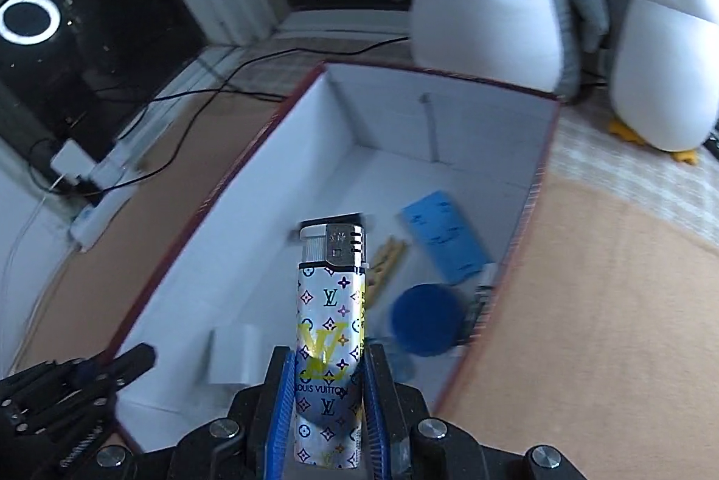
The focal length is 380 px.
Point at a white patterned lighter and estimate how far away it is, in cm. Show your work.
Pixel: (330, 343)
Edges: (296, 340), (364, 342)
Apparent span = √((364 − 296)² + (342 − 340)²) = 68 px
Real span ≈ 2.1 cm
Depth = focal length × real span / apparent span = 380 × 2.1 / 68 = 11.7 cm
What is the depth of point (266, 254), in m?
0.31
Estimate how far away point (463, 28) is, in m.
0.26
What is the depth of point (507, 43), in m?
0.25
